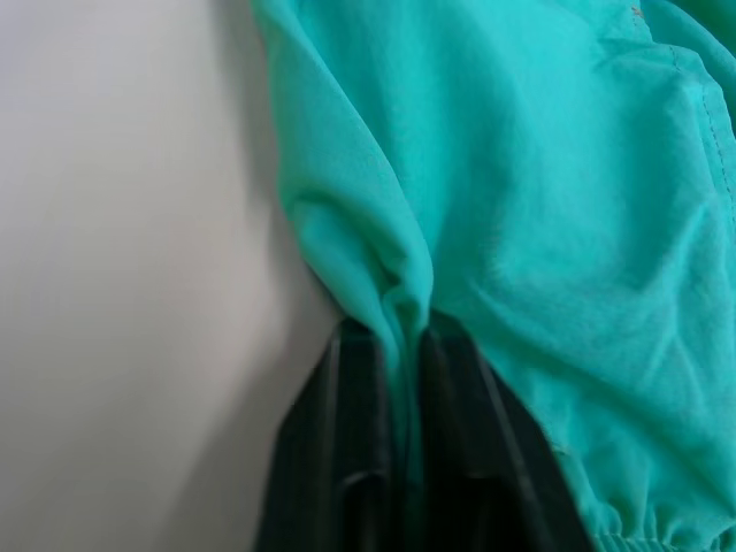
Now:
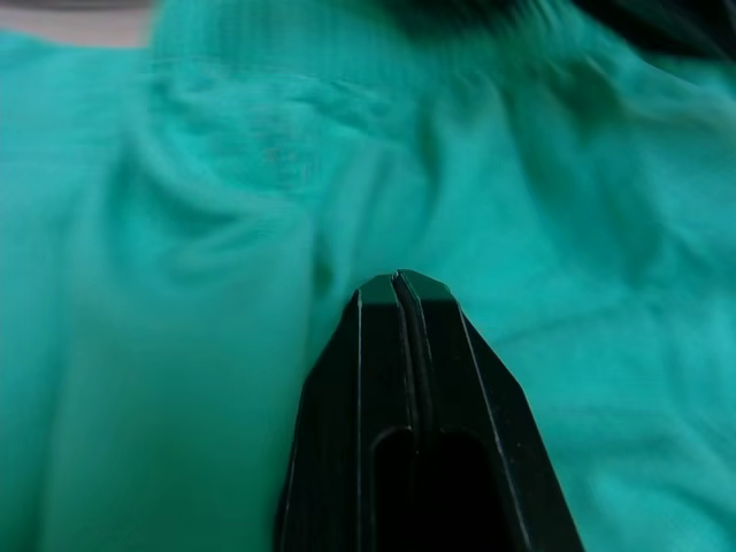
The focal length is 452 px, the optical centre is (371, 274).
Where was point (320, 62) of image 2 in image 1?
out of view
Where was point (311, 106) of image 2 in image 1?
out of view
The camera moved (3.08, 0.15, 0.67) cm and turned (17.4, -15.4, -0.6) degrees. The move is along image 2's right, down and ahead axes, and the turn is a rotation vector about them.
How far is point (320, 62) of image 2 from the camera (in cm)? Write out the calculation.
In image 1: out of view, so can't triangulate
Estimated depth ≈ 11.5 cm
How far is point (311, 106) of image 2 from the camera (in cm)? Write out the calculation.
In image 1: out of view, so can't triangulate
Estimated depth ≈ 10.9 cm
